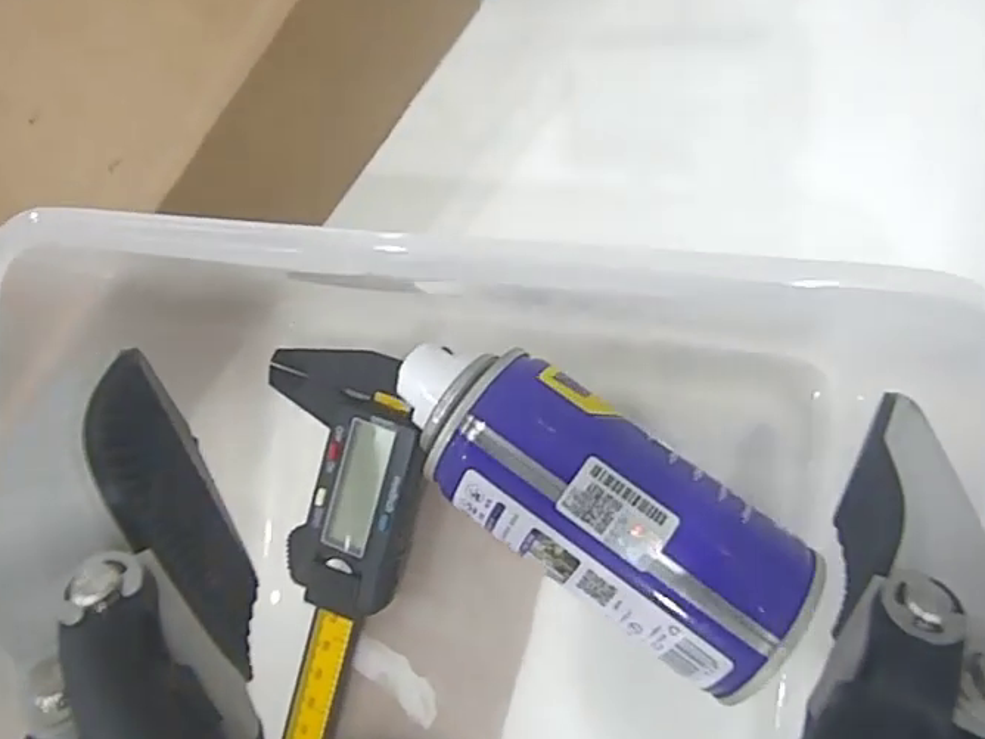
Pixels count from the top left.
Sweeping your eyes left to right across the picture, which one do you see second, the digital caliper seen at (354, 509) or the blue spray can seen at (628, 531)? The blue spray can.
Turn this picture upside down. Is the blue spray can seen at (628, 531) then on the left or right of the digital caliper seen at (354, 509)? Left.
